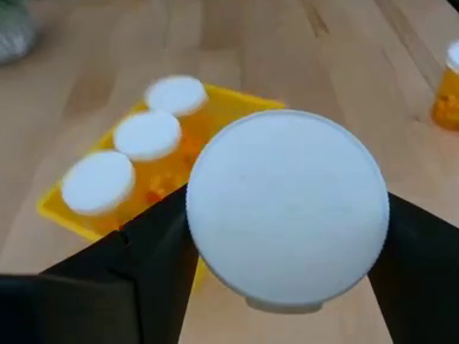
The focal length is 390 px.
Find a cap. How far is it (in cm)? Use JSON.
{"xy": [287, 207], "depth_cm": 8.1}
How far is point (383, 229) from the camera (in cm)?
8.2
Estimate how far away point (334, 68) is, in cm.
41.1
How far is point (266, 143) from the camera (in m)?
0.09
